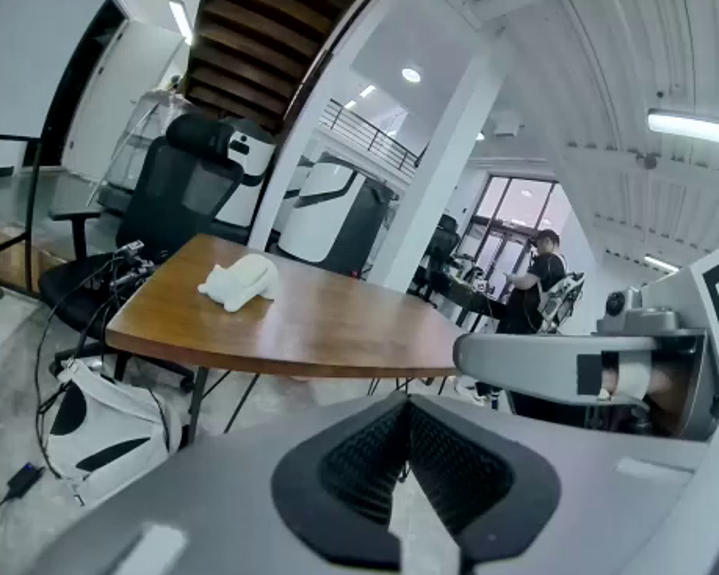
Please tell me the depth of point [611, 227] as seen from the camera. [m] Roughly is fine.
2.60
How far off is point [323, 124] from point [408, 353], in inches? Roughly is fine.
277
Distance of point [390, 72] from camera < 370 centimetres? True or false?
False
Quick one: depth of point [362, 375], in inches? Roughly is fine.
17
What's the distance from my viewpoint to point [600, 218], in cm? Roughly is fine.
266
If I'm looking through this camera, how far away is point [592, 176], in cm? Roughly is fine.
192
